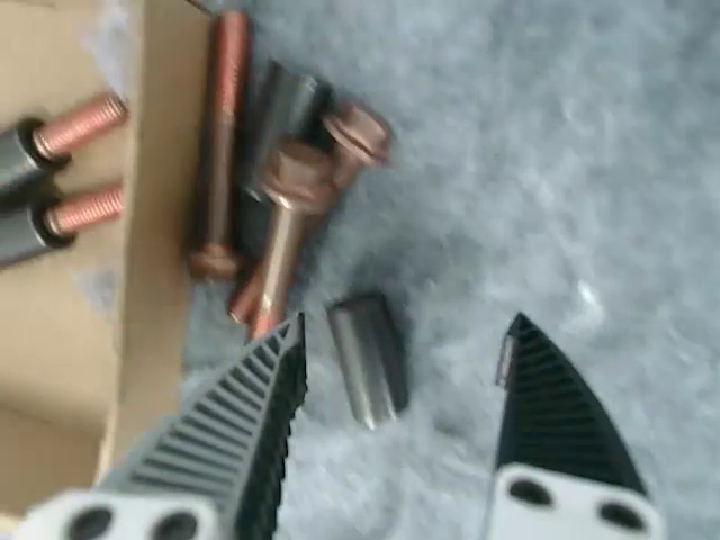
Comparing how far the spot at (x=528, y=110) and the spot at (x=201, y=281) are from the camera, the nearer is the spot at (x=528, y=110).
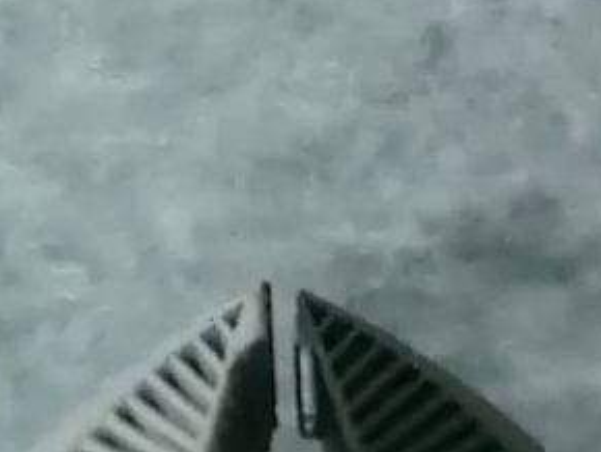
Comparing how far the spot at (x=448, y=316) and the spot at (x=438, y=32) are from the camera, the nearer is the spot at (x=448, y=316).
